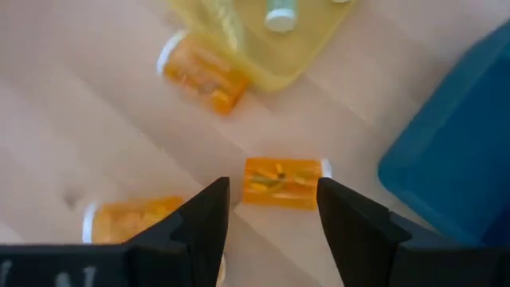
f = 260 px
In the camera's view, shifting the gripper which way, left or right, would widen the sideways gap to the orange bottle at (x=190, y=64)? right
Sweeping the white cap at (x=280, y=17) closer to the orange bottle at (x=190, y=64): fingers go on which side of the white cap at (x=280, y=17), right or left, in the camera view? right
